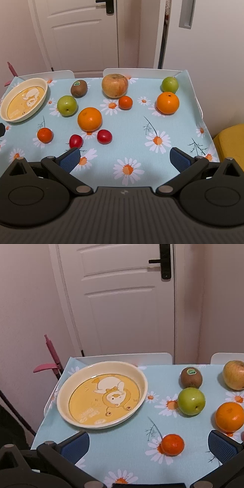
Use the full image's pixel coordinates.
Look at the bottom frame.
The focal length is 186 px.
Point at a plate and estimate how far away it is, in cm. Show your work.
Location: (65, 389)
Endpoints: (57, 410), (147, 380)
Size in the image = sqrt((147 - 57)^2 + (410 - 380)^2) = 95 px
Actual size: about 20.1 cm
Depth = focal length * actual size / size in the image = 186 * 20.1 / 95 = 39.4 cm
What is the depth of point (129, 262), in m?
0.995
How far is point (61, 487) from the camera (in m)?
0.055
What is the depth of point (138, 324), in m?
1.315
